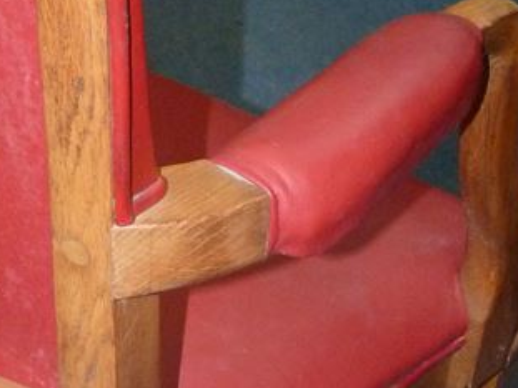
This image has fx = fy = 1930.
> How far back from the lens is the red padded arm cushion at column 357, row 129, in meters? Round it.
1.40
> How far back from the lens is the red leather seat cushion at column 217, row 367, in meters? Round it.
1.66
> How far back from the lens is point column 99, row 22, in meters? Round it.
1.20
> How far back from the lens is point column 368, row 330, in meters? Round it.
1.72
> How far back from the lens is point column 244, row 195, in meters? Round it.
1.34
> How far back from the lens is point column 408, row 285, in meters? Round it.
1.76
